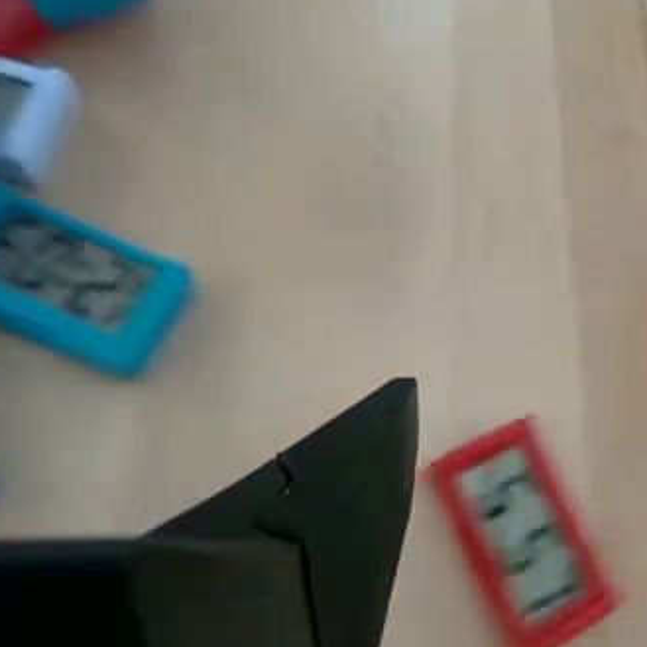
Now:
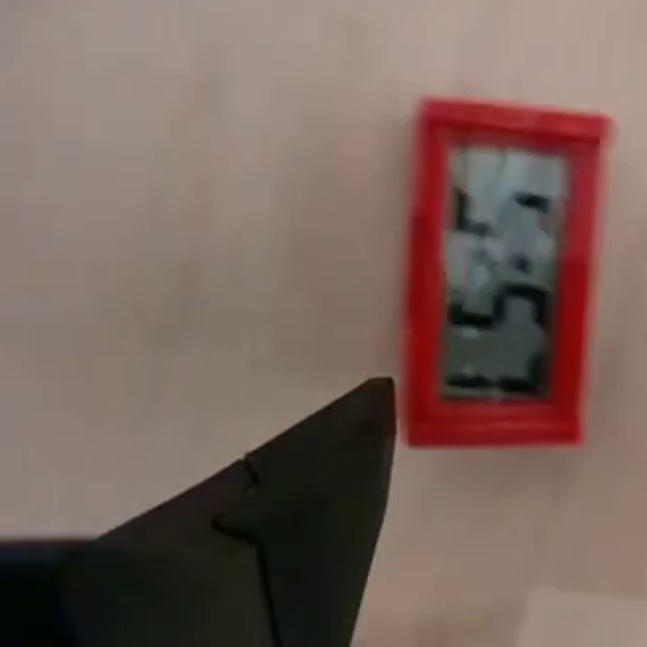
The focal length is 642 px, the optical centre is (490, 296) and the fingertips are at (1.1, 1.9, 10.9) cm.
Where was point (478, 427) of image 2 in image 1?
[556, 629]
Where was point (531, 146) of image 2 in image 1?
[497, 452]
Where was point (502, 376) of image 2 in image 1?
[555, 589]
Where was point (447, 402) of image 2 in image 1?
[531, 624]
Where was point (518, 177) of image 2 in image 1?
[500, 472]
